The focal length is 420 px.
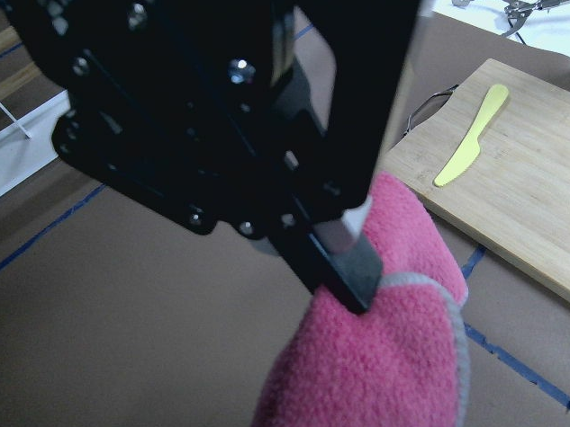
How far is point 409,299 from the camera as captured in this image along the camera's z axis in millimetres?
144

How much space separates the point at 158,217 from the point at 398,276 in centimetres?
39.5

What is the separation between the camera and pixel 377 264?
152 mm

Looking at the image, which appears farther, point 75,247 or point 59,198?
point 59,198

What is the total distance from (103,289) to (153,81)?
1.324 feet

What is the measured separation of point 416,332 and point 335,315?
0.089ft

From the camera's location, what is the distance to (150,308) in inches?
17.10

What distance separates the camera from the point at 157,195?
13.3cm

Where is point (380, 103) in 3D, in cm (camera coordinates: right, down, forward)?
(2.1, -2.4, 9.1)

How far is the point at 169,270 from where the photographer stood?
1.498ft

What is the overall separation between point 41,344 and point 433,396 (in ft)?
1.40

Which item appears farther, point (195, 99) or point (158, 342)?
point (158, 342)

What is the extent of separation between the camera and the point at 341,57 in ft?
0.29

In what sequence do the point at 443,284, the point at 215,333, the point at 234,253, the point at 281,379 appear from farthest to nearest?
the point at 234,253
the point at 215,333
the point at 443,284
the point at 281,379

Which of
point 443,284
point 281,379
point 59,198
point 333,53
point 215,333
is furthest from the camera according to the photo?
point 59,198

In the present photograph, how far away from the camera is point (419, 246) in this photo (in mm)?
168

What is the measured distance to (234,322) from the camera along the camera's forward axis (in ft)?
1.36

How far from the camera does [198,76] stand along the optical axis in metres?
0.10

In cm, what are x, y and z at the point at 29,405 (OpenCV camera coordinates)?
(-24.4, 18.4, 39.6)

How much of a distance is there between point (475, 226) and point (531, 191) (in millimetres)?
77

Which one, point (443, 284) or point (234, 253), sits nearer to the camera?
point (443, 284)

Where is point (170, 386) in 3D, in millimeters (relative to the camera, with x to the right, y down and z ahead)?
(-107, 162, 390)
